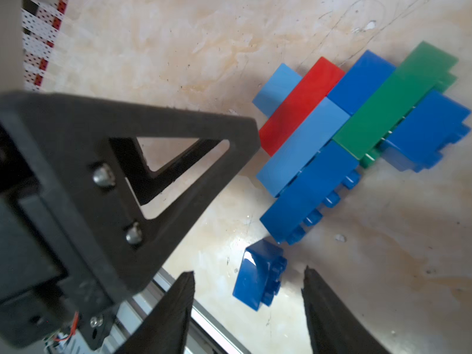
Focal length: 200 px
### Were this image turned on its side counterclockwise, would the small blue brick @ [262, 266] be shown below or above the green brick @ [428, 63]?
Below.

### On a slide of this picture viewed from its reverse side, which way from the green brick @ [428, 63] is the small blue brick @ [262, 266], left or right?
Right.

